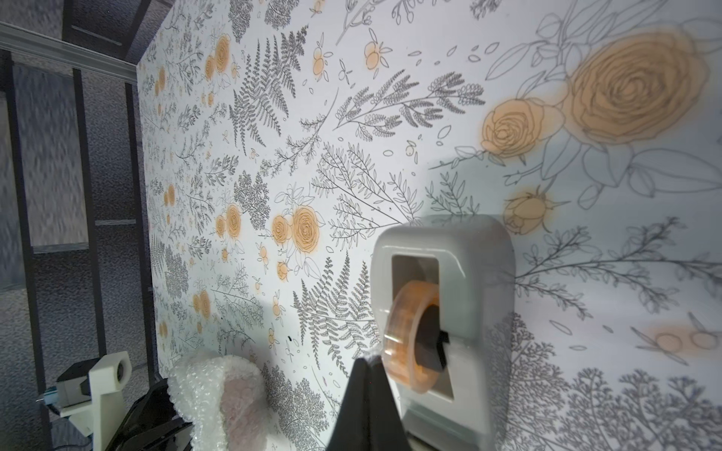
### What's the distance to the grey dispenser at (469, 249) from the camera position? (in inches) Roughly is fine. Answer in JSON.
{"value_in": 4}

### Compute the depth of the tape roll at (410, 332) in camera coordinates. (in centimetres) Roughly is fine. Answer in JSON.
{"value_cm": 11}

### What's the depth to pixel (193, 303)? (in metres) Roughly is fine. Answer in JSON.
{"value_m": 0.44}

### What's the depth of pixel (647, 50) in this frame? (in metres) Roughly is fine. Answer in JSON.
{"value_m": 0.10}

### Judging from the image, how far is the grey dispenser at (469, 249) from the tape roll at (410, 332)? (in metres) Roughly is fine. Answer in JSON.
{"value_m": 0.04}

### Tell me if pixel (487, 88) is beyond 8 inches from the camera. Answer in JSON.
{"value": false}

